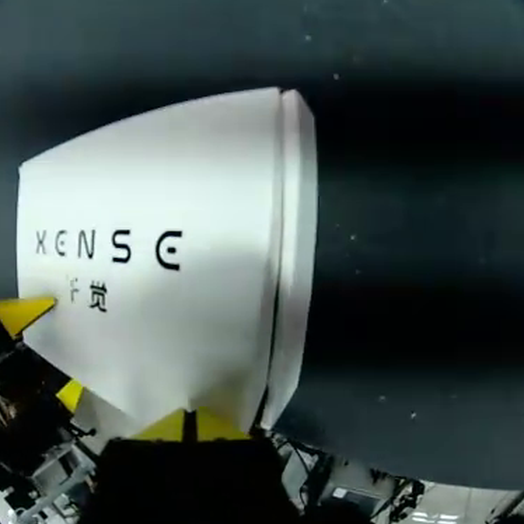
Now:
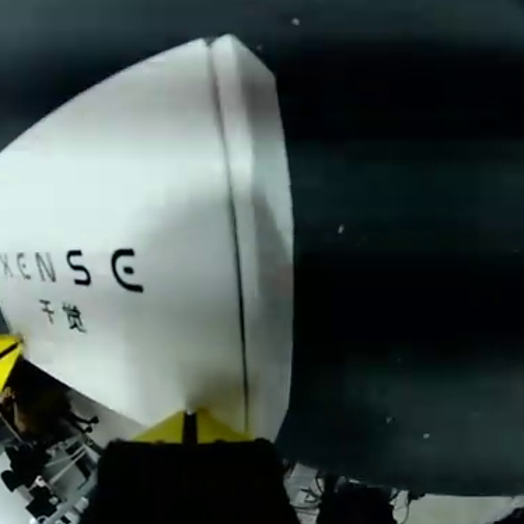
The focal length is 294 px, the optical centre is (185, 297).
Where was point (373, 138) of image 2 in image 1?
[386, 170]
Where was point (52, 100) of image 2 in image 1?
[122, 100]
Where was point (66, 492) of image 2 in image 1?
[46, 487]
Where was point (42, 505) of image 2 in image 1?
[22, 497]
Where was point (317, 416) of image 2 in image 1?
[326, 391]
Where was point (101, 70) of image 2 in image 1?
[176, 84]
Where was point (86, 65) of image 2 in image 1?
[161, 76]
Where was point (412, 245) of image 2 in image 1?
[408, 250]
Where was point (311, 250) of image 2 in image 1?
[334, 248]
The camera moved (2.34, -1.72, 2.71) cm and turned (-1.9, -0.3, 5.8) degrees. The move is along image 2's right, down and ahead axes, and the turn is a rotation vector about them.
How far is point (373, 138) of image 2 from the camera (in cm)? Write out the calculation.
Match in image 1: (386, 170)
Lens distortion: too large to triangulate
Depth: about 6.7 cm
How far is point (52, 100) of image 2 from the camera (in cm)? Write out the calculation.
Match in image 1: (122, 100)
Lens distortion: too large to triangulate
Depth: about 13.1 cm
